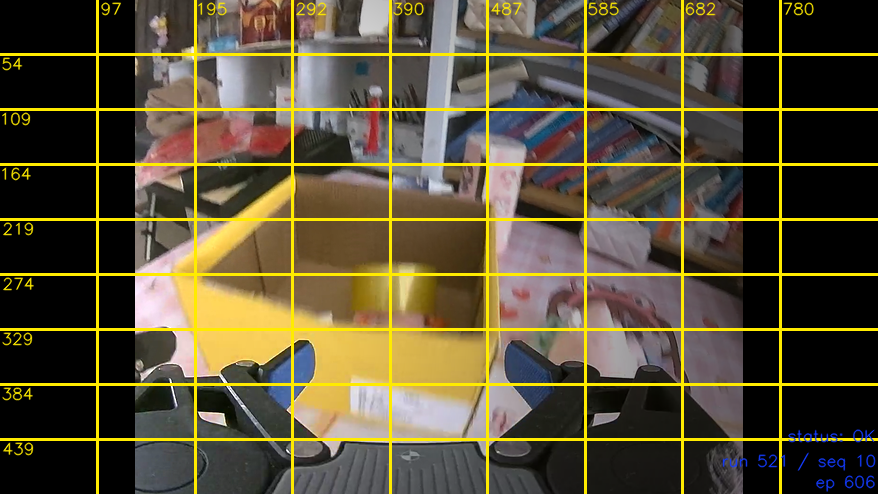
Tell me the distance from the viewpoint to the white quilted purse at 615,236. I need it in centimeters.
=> 52.5 cm from the camera.
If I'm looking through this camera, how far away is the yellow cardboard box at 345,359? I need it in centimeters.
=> The depth is 21.7 cm.
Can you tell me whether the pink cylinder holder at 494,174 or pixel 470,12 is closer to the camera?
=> The pink cylinder holder at 494,174, by the look of it.
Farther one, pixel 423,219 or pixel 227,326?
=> Pixel 423,219 sits farther back.
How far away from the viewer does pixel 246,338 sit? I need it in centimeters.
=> Pixel 246,338 sits about 22.5 cm away.
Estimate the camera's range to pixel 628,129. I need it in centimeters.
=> 58.0 cm from the camera.
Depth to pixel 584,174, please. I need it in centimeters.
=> 65.5 cm.
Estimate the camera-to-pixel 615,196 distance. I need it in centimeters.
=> About 64.3 cm.
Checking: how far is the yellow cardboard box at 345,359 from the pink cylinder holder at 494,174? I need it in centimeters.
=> Around 30.8 cm, point to point.
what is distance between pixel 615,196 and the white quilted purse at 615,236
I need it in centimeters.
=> Just about 16.0 cm.
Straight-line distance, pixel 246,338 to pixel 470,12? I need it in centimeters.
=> ~61.3 cm
